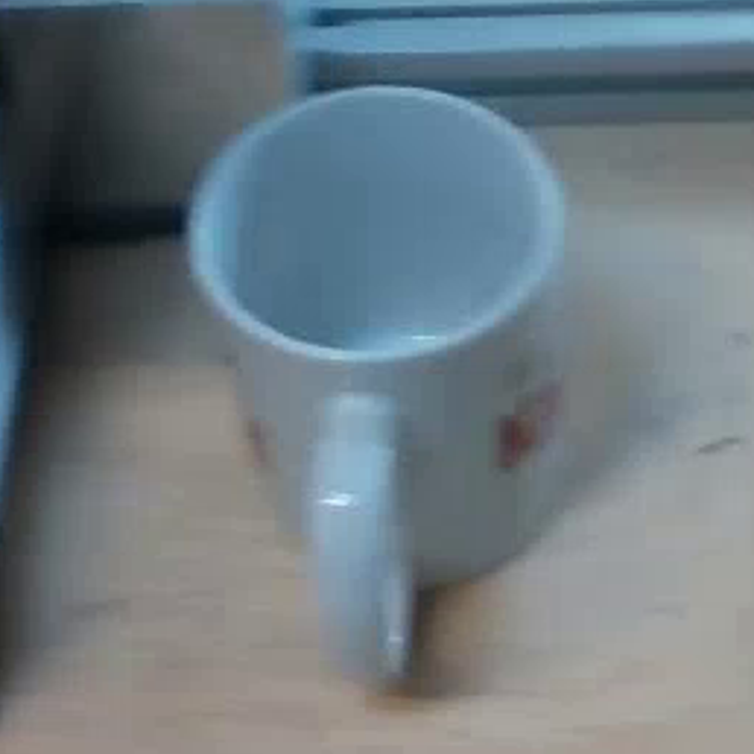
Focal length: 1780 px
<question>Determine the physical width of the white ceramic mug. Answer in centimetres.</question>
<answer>7.4</answer>
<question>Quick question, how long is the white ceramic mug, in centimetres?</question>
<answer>11.8</answer>
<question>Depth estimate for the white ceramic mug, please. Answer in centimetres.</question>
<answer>43.8</answer>
